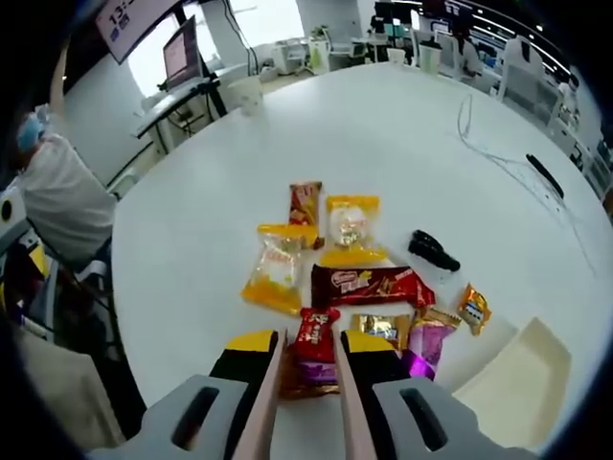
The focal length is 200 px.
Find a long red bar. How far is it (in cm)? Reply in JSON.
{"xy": [374, 284], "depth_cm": 14.1}
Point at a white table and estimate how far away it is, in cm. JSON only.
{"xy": [192, 230], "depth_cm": 21.8}
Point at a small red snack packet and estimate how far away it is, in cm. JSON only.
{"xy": [314, 333], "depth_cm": 12.3}
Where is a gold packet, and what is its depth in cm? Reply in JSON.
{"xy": [473, 308], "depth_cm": 11.4}
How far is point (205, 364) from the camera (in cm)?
13.4
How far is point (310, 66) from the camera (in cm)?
275.7
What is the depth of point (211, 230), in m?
0.21
